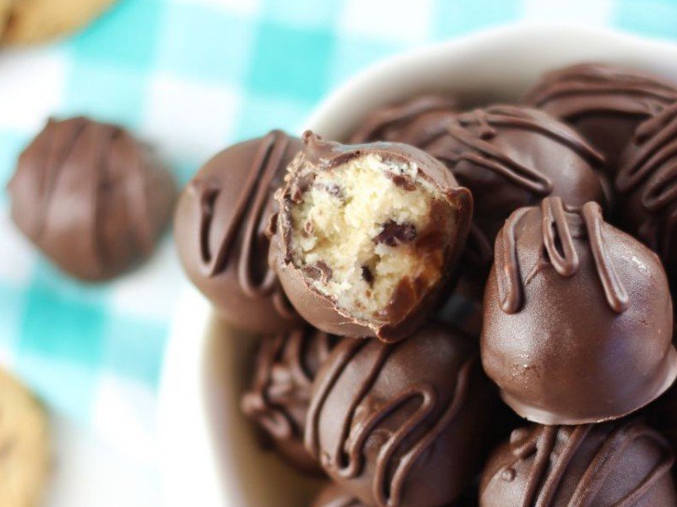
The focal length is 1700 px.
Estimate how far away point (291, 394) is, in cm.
30.9
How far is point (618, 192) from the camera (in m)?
0.295
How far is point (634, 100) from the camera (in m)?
0.307
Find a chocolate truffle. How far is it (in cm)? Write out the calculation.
Position in the image: (575, 316)
Endpoints: (543, 200), (605, 419)
Span in the image = sqrt((605 - 543)**2 + (419 - 200)**2) = 228 px
Real span ~ 3.5 cm
Depth = focal length * real span / span in the image = 1700 * 3.5 / 228 = 26.1 cm
